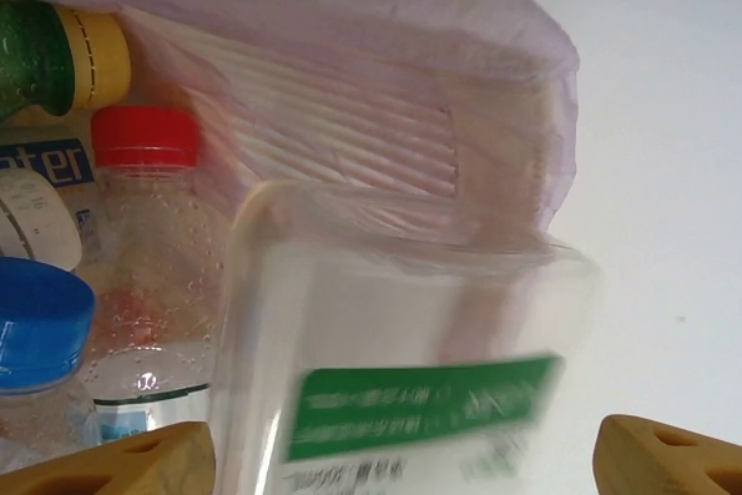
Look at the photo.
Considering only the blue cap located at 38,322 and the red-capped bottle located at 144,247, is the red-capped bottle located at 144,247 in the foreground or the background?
the background

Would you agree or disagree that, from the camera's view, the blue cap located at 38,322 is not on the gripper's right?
agree

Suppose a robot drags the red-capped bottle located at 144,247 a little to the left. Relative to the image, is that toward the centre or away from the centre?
away from the centre

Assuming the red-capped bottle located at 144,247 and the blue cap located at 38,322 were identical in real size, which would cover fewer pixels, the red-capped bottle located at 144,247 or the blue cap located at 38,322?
the red-capped bottle

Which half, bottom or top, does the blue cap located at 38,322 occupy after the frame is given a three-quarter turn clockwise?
bottom

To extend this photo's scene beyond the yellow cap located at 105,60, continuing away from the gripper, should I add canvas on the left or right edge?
left

